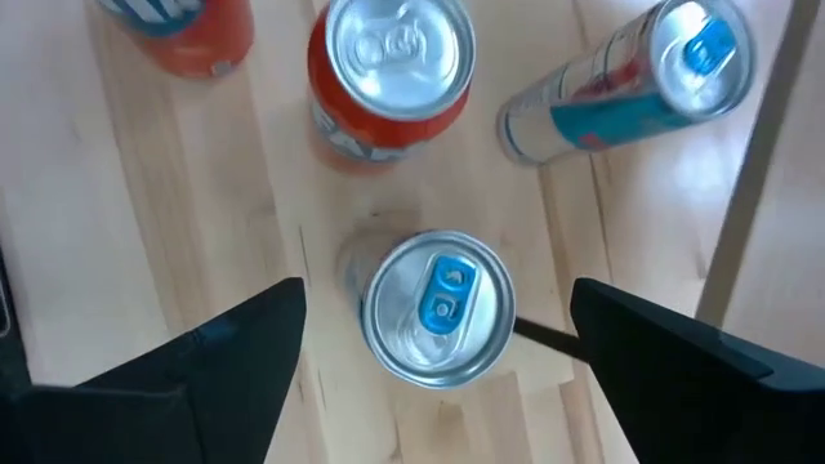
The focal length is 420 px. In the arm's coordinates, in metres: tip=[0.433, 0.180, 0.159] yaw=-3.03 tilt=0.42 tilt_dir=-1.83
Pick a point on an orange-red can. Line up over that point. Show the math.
Orange-red can: pixel (391, 77)
Going straight down, the gripper lands at: (429, 287)
Gap right in the image ~ -0.012 m
Gap up in the image ~ 0.072 m
Image right, in the arm's axes = (cos(yaw), sin(yaw)) = (cos(-3.03), sin(-3.03)) = (-0.994, -0.111)
Image up, in the arm's axes = (-sin(yaw), cos(yaw)) = (0.111, -0.994)
Move = gap right * image right + gap up * image up = -0.012 * (-0.994, -0.111) + 0.072 * (0.111, -0.994) = (0.020, -0.070) m
Goal = tip + move = (0.433, 0.180) + (0.020, -0.070) = (0.453, 0.110) m
Distance to move = sqrt(0.020**2 + (-0.070)**2) = 0.073 m
Lined up before moving (within 0.02 m)? 0.073 >= 0.02, so no
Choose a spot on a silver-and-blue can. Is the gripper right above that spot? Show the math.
Silver-and-blue can: pixel (438, 307)
Going straight down, the gripper lands at: (429, 287)
Gap right in the image ~ 0.003 m
Gap up in the image ~ -0.006 m
Image right, in the arm's axes = (cos(yaw), sin(yaw)) = (cos(-3.03), sin(-3.03)) = (-0.994, -0.111)
Image up, in the arm's axes = (-sin(yaw), cos(yaw)) = (0.111, -0.994)
Move = gap right * image right + gap up * image up = 0.003 * (-0.994, -0.111) + (-0.006) * (0.111, -0.994) = (-0.004, 0.006) m
Goal = tip + move = (0.433, 0.180) + (-0.004, 0.006) = (0.429, 0.186) m
Distance to move = sqrt((-0.004)**2 + 0.006**2) = 0.007 m
Lined up (within 0.02 m)? 0.007 < 0.02, so yes
